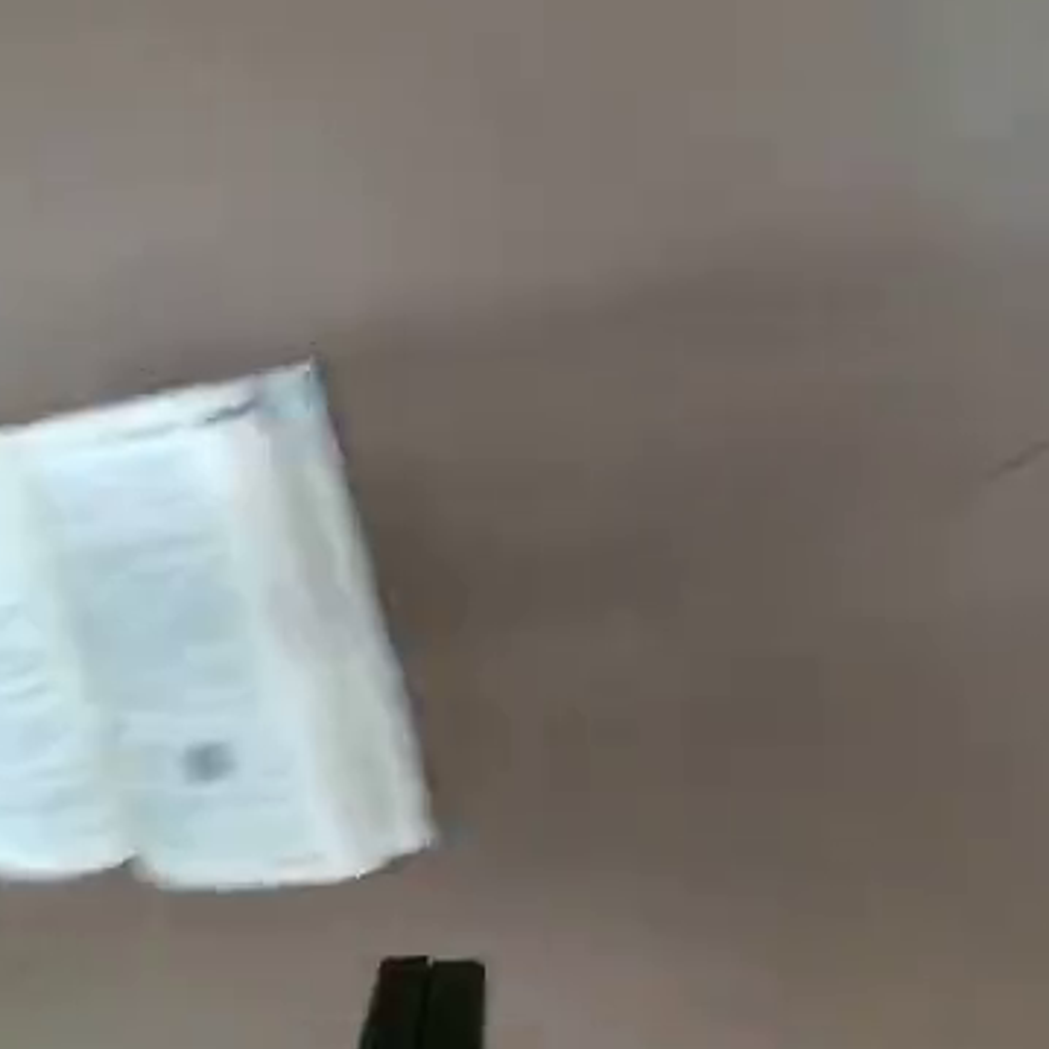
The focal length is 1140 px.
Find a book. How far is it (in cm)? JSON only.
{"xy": [109, 626], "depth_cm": 55.3}
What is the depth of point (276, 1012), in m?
0.65
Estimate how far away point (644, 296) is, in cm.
43.4
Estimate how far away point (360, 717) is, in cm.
52.9
